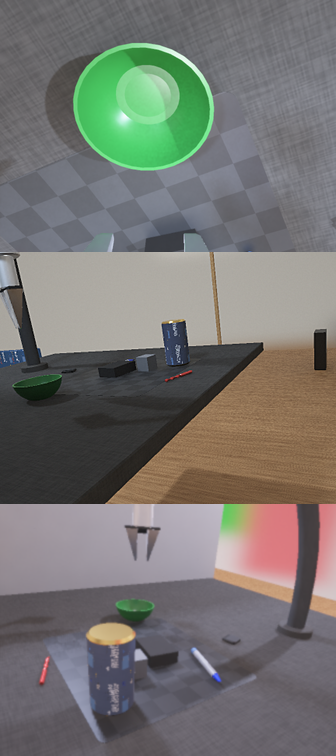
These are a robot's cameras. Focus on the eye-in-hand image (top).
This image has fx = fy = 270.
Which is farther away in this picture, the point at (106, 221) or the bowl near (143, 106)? The point at (106, 221)
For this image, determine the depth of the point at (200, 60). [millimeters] 227 mm
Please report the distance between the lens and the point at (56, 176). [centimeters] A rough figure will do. 29 cm
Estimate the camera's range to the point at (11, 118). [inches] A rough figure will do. 10 in
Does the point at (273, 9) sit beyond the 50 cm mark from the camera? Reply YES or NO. NO
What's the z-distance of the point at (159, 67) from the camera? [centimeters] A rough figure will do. 23 cm
